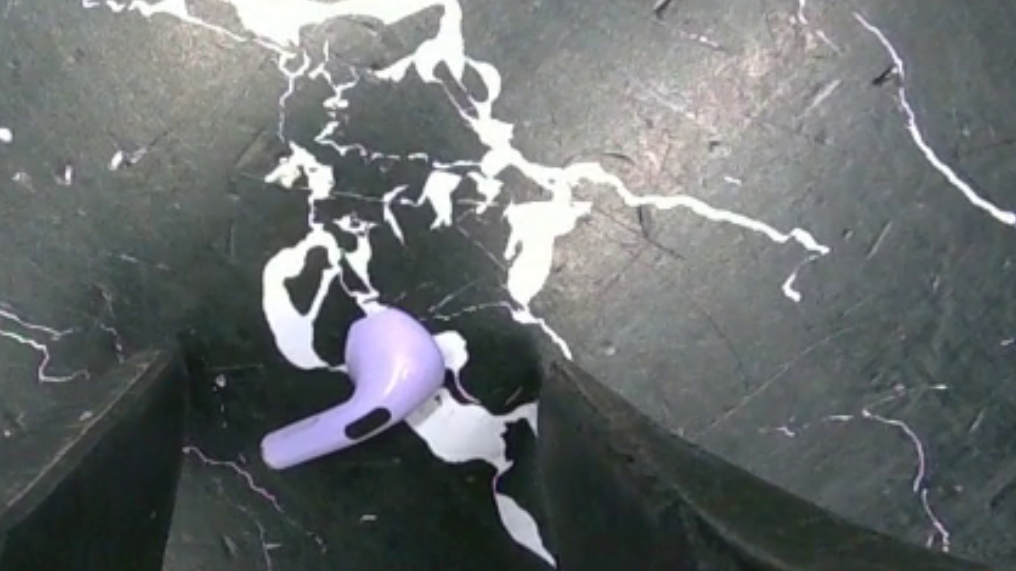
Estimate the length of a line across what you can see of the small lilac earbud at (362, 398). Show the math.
Real size ≈ 2.6 cm
Endpoints: (318, 457), (420, 325)
Size in pixels = √((420 - 318)² + (457 - 325)²) = 167 px
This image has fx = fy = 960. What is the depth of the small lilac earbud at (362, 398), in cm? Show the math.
Distance from the camera = focal length · real size / size in pixels = 960 · 2.6 / 167 = 14.9 cm
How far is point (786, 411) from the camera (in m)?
0.158
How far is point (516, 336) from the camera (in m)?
0.154
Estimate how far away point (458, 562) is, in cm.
16.1
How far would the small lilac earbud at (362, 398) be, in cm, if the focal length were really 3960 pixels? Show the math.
Distance from the camera = focal length · real size / size in pixels = 3960 · 2.6 / 167 = 61.7 cm
